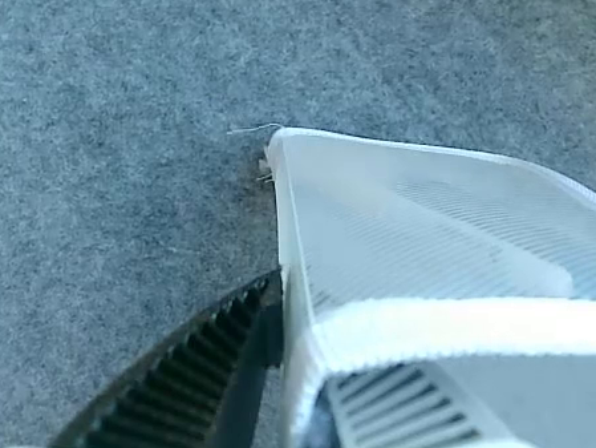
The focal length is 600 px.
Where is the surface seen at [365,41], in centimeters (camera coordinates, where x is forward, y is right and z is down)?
(30.1, 3.4, -9.2)

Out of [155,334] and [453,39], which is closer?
[155,334]

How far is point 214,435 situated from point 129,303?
19.8 centimetres

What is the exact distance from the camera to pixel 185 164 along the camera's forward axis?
0.290 metres

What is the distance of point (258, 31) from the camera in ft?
0.992

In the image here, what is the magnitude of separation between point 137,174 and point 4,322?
3.50 inches

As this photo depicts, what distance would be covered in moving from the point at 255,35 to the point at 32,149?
0.404ft

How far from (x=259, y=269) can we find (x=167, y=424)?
191 mm

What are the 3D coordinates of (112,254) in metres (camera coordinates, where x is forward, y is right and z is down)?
(0.282, -0.087, 0.014)

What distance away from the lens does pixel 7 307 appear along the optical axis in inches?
10.90

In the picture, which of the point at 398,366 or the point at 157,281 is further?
the point at 157,281

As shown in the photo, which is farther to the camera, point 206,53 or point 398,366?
point 206,53

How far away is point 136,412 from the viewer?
93 millimetres

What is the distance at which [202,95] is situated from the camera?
0.296 meters

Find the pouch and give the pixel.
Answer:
[436,227]

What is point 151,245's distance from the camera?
28.3 cm

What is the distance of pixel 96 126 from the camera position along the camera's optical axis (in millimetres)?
293

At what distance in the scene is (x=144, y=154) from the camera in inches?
11.44
